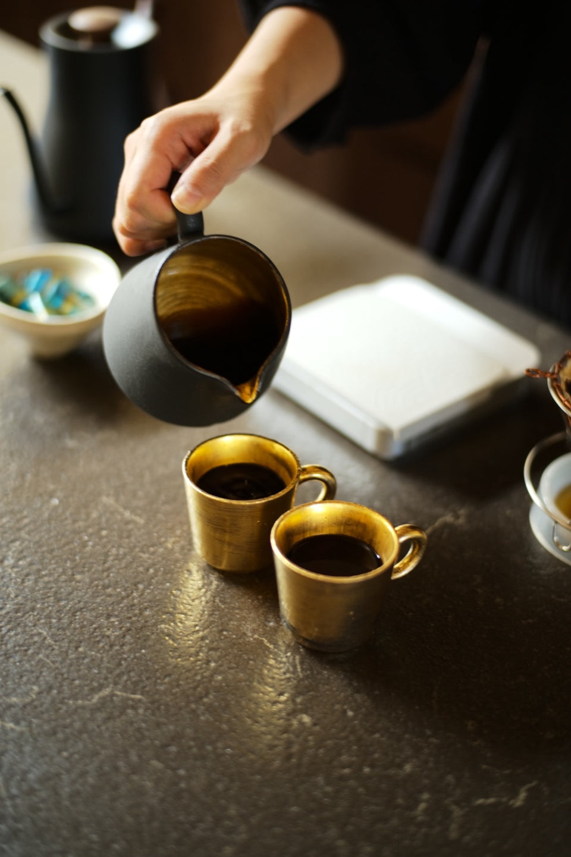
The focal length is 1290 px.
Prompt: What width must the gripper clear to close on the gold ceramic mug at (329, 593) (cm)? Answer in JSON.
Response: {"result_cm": 8}

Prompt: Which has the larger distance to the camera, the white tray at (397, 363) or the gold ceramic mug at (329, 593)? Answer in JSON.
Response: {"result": "white tray"}

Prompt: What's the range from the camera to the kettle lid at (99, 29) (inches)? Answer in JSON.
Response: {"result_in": 39}

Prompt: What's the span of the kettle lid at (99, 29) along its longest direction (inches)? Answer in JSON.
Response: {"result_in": 4}

